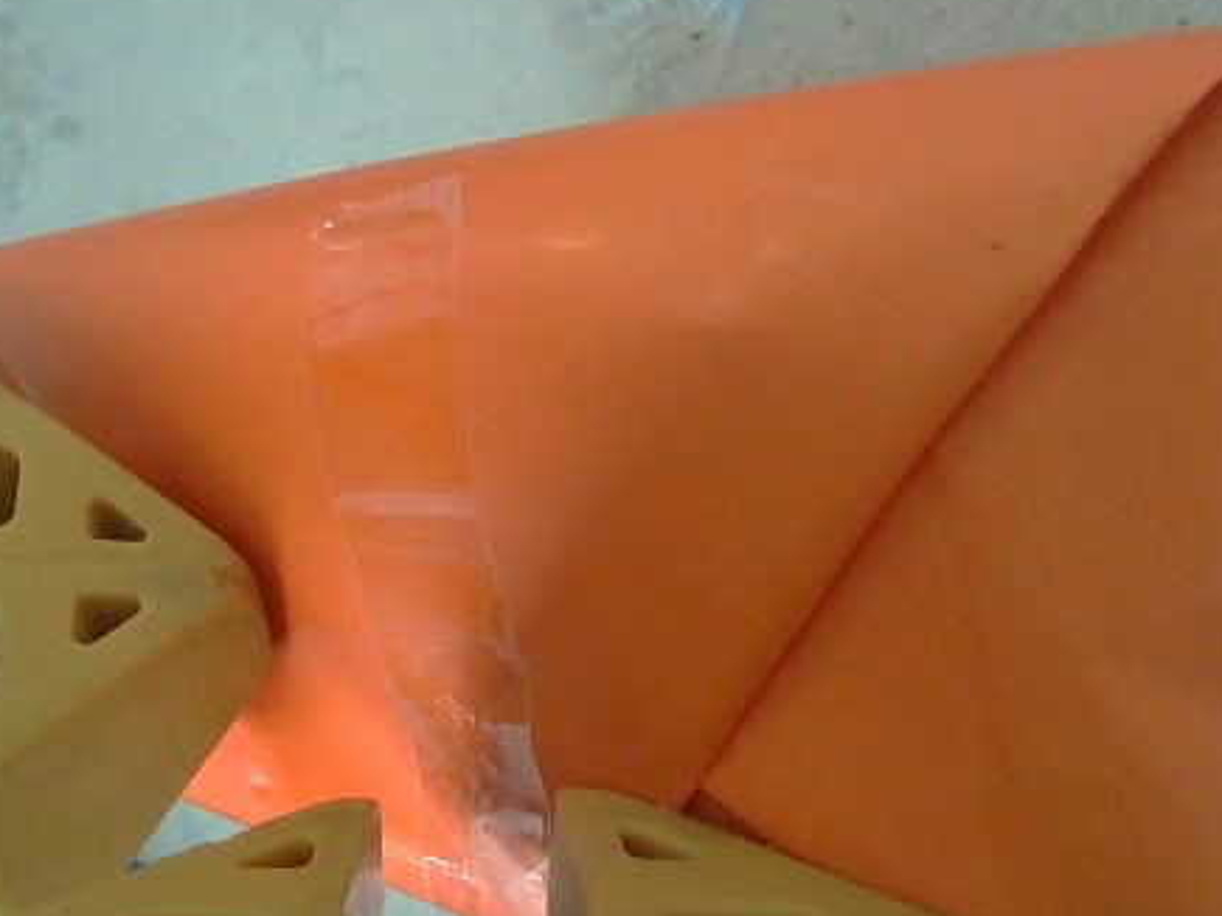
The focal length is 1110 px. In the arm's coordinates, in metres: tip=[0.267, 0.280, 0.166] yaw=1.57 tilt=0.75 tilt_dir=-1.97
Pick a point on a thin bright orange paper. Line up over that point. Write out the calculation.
Thin bright orange paper: pixel (841, 467)
Spot straight below the gripper: (494, 833)
Offset right in the image ≈ 0.029 m
Offset up in the image ≈ 0.037 m
Image right, in the arm's axes = (cos(yaw), sin(yaw)) = (cos(1.57), sin(1.57)) = (0.001, 1.000)
Image up, in the arm's axes = (-sin(yaw), cos(yaw)) = (-1.000, 0.001)
Move = offset right · image right + offset up · image up = 0.029 · (0.001, 1.000) + 0.037 · (-1.000, 0.001) = (-0.037, 0.029) m
Target = tip + move = (0.267, 0.280) + (-0.037, 0.029) = (0.230, 0.309) m
Distance to move = √((-0.037)² + 0.029²) = 0.047 m
Lined up to begin with (within 0.02 m)? 0.047 ≥ 0.02, so no
